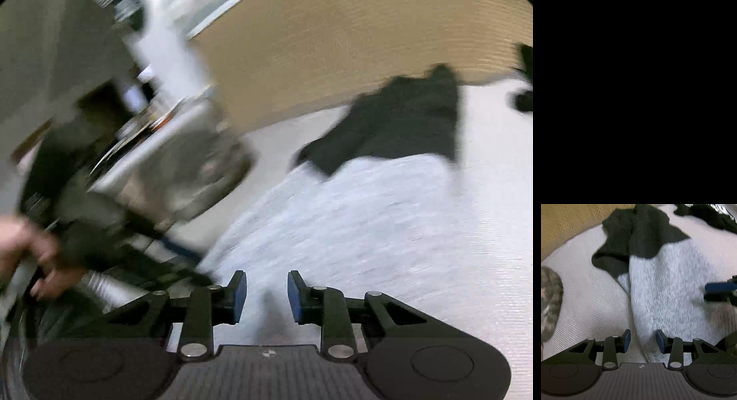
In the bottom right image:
Question: Can you see whether the pale bed located at [584, 300] or pixel [611, 360] is farther from the camera? Reply in plain English.
Answer: In this photo, of the pale bed located at [584, 300] and pixel [611, 360], the more distant one is the pale bed located at [584, 300].

Question: Can you see whether the grey-and-black knitted sweater located at [664, 288] or pixel [563, 318] is farther from the camera? Reply in plain English.
Answer: In this photo, of the grey-and-black knitted sweater located at [664, 288] and pixel [563, 318], the more distant one is pixel [563, 318].

Question: Can you see whether pixel [626, 222] or pixel [564, 295] is farther from the camera? Reply in plain English.
Answer: In this photo, of pixel [626, 222] and pixel [564, 295], the more distant one is pixel [626, 222].

Question: Can you see whether pixel [621, 314] or pixel [598, 269] is farther from the camera? Reply in plain English.
Answer: In this photo, of pixel [621, 314] and pixel [598, 269], the more distant one is pixel [598, 269].

